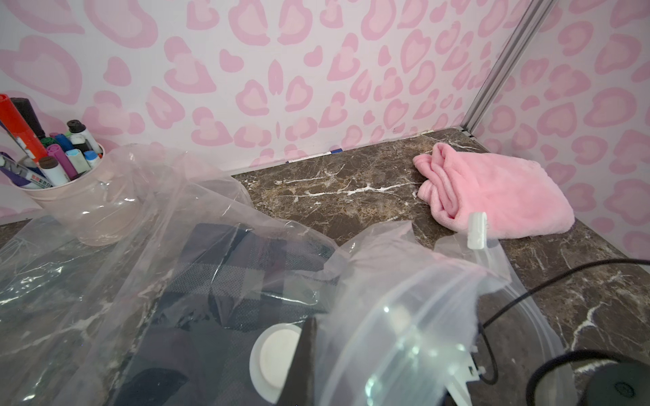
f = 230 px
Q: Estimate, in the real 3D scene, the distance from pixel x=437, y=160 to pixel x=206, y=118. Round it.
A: 47 centimetres
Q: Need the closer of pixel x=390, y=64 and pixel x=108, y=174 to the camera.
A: Pixel x=108, y=174
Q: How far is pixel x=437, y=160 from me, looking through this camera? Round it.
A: 49 centimetres
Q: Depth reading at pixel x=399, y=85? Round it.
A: 53 centimetres
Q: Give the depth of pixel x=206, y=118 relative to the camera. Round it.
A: 41 centimetres
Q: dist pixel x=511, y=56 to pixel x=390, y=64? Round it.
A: 35 centimetres
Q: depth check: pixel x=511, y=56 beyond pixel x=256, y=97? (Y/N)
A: Y
